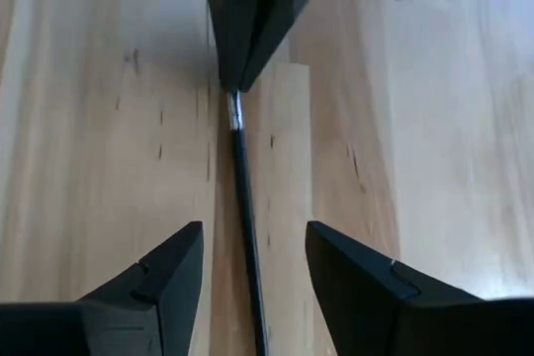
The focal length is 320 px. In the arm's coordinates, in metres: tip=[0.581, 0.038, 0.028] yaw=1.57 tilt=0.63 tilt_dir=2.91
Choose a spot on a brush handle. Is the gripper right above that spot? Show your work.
Brush handle: at (244, 227)
Spot straight below the gripper: (245, 236)
Gap right in the image ≈ -0.001 m
Gap up in the image ≈ 0.004 m
Image right, in the arm's axes = (cos(yaw), sin(yaw)) = (cos(1.57), sin(1.57)) = (0.001, 1.000)
Image up, in the arm's axes = (-sin(yaw), cos(yaw)) = (-1.000, 0.001)
Move = gap right × image right + gap up × image up = -0.001 × (0.001, 1.000) + 0.004 × (-1.000, 0.001) = (-0.004, -0.001) m
New position = tip + move = (0.581, 0.038) + (-0.004, -0.001) = (0.577, 0.037) m
Length of the move = √((-0.004)² + (-0.001)²) = 0.004 m
Lined up (within 0.02 m)? 0.004 < 0.02, so yes
